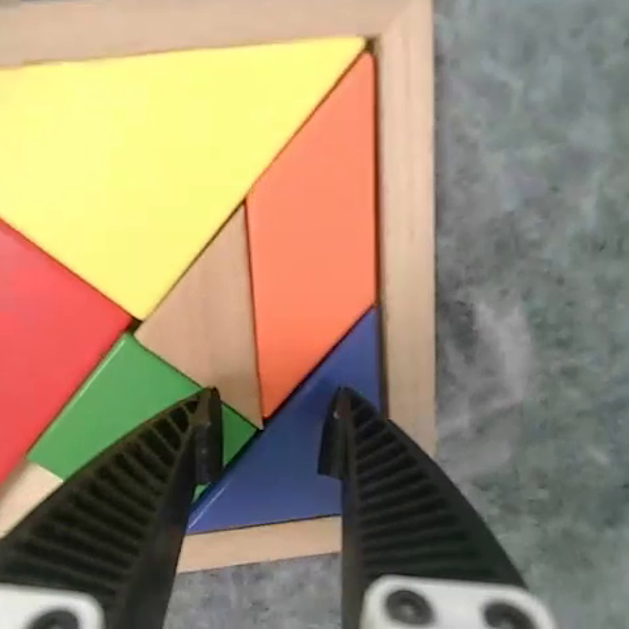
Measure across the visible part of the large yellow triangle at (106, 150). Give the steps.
Real span ≈ 4.8 cm
Opposite edges: (98, 60), (122, 307)
Span in the image = √((122 - 98)² + (307 - 60)²) = 248 px
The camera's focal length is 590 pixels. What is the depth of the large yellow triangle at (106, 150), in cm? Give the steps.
Distance = focal length × real span / span in the image = 590 × 4.8 / 248 = 11.4 cm
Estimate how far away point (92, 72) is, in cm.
11.4
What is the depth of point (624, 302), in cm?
13.9
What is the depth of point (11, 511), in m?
0.145
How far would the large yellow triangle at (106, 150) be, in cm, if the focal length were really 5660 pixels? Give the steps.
Distance = focal length × real span / span in the image = 5660 × 4.8 / 248 = 109.5 cm
